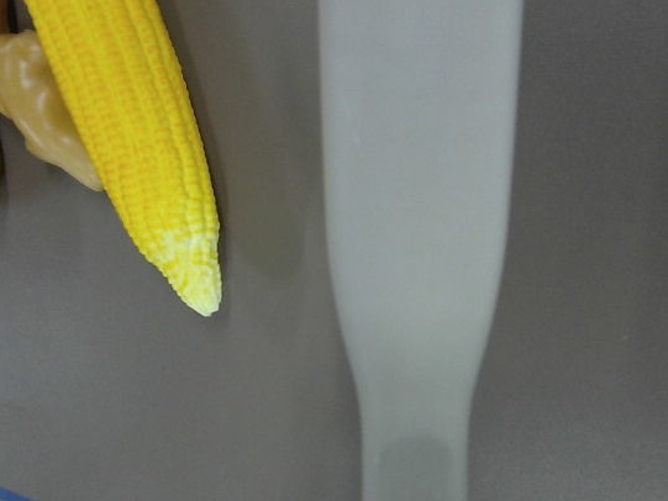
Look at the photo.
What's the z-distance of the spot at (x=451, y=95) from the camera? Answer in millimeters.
133 millimeters

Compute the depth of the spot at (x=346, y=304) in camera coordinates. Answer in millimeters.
146 millimeters

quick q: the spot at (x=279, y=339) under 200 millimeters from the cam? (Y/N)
N

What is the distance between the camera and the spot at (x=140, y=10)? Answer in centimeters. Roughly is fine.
24 centimeters

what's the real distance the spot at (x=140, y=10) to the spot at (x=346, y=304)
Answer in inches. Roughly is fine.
7 inches

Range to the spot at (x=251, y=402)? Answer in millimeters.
296 millimeters

